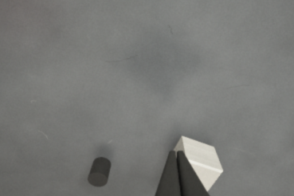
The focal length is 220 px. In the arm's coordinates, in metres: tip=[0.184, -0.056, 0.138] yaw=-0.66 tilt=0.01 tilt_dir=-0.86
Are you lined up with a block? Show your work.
Block: pixel (201, 160)
Spot straight below the gripper: (170, 121)
Error right in the picture ≈ 0.019 m
Error up in the picture ≈ -0.017 m
Picture right, in the arm's axes = (cos(yaw), sin(yaw)) = (cos(-0.66), sin(-0.66)) = (0.790, -0.613)
Picture up, in the arm's axes = (-sin(yaw), cos(yaw)) = (0.613, 0.790)
Move = error right × picture right + error up × picture up = 0.019 × (0.790, -0.613) + (-0.017) × (0.613, 0.790) = (0.005, -0.025) m
New position = tip + move = (0.184, -0.056) + (0.005, -0.025) = (0.189, -0.081) m
Distance to move = √(0.005² + (-0.025)²) = 0.025 m
Lined up (within 0.02 m)? 0.025 ≥ 0.02, so no
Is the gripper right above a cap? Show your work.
Cap: pixel (100, 172)
Spot straight below the gripper: (170, 121)
Error right in the picture ≈ -0.051 m
Error up in the picture ≈ -0.032 m
Picture right, in the arm's axes = (cos(yaw), sin(yaw)) = (cos(-0.66), sin(-0.66)) = (0.790, -0.613)
Picture up, in the arm's axes = (-sin(yaw), cos(yaw)) = (0.613, 0.790)
Move = error right × picture right + error up × picture up = -0.051 × (0.790, -0.613) + (-0.032) × (0.613, 0.790) = (-0.060, 0.006) m
New position = tip + move = (0.184, -0.056) + (-0.060, 0.006) = (0.124, -0.050) m
Distance to move = √((-0.060)² + 0.006²) = 0.060 m
Lined up (within 0.02 m)? 0.060 ≥ 0.02, so no
